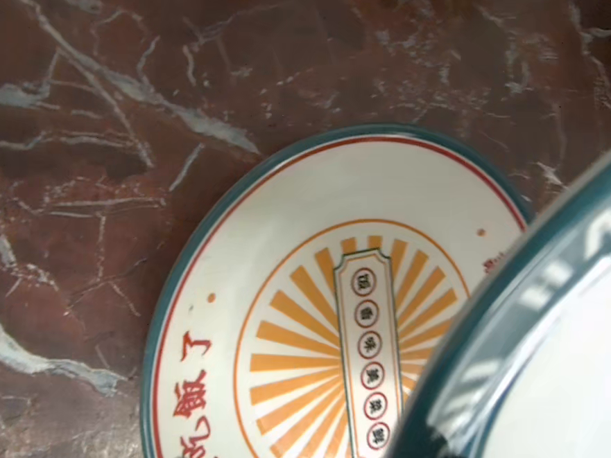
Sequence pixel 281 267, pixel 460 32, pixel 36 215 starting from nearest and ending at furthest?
pixel 36 215, pixel 281 267, pixel 460 32

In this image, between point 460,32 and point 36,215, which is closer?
point 36,215

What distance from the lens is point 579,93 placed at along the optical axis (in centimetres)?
25.8

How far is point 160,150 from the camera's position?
7.41 inches

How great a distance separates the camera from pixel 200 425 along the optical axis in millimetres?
193

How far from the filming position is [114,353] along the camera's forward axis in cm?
19.1

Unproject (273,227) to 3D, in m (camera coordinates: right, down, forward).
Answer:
(-0.013, -0.001, 0.195)

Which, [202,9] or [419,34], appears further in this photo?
[419,34]

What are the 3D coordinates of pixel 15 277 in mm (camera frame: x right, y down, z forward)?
(-106, 16, 175)

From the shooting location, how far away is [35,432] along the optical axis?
18.3 cm

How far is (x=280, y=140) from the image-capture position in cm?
20.5

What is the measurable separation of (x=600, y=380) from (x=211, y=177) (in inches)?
5.89

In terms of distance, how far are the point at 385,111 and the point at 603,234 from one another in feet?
0.492

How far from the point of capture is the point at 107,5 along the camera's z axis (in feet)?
0.577

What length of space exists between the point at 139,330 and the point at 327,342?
3.22 inches

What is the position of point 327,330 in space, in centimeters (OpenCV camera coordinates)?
(1.0, 4.3, 21.5)

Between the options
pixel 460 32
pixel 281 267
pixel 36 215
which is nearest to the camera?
pixel 36 215

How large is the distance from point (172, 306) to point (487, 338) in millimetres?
122

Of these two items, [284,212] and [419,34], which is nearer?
[284,212]

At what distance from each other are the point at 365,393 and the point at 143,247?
0.393 ft

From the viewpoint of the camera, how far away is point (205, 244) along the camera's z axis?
0.176 meters

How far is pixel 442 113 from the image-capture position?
230mm

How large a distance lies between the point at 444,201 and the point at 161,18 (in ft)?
0.473
